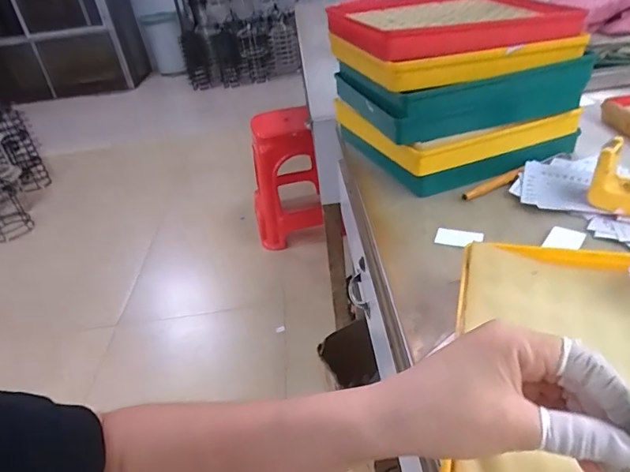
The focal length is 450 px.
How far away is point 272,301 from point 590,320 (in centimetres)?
136.7

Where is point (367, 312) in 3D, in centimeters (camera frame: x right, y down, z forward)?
(7.2, 10.4, 61.5)

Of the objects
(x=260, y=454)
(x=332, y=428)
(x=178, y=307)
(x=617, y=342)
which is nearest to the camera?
(x=332, y=428)

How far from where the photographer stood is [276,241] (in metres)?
1.859

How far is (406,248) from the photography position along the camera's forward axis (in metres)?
0.526

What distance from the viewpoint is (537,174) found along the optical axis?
0.586 metres

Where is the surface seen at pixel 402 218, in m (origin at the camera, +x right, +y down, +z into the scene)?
(0.110, -0.022, 0.564)

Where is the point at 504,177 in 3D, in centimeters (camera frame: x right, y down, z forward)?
(25.4, -7.8, 60.0)

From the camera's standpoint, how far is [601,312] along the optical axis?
36.0 centimetres

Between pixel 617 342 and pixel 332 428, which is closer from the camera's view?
pixel 332 428

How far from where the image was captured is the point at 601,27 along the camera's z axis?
0.941 m

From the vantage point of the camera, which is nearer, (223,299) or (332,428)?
(332,428)

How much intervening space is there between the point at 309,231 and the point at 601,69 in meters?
1.148

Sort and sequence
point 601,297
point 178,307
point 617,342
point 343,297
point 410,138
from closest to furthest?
point 617,342
point 601,297
point 410,138
point 343,297
point 178,307

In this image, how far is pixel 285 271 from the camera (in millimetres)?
1706

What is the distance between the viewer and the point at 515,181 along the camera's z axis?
1.923 ft

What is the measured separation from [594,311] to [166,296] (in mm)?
1474

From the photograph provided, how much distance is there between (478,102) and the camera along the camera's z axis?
0.568 m

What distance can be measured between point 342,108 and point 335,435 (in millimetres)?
601

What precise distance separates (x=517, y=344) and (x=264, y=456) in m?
0.155

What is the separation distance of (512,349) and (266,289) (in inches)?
58.62

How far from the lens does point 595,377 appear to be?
0.207m

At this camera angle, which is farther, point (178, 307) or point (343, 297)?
point (178, 307)
